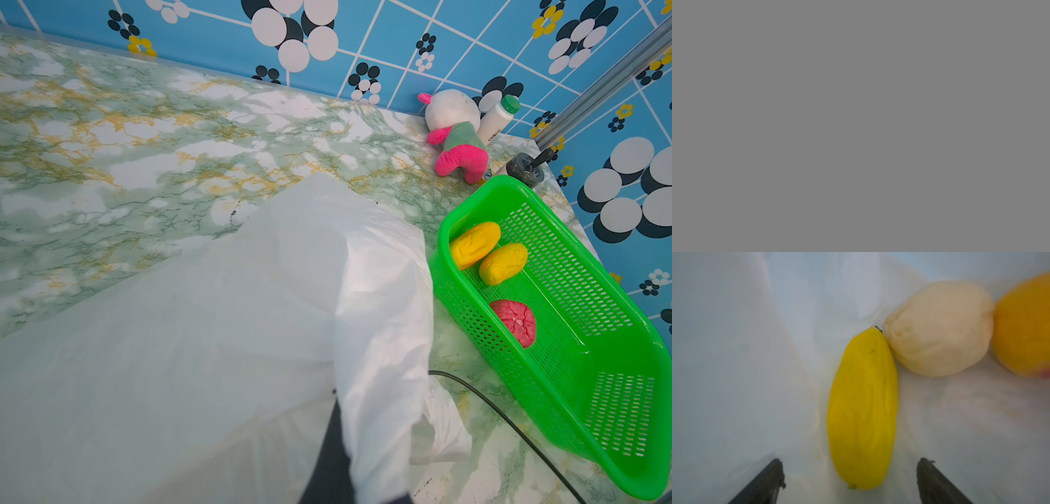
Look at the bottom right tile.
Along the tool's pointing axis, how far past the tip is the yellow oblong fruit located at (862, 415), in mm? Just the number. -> 22
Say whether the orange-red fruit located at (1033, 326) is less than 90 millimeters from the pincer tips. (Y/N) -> N
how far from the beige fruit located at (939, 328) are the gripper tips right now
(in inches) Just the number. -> 4.0
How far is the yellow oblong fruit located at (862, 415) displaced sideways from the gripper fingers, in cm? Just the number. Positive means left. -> -1.1
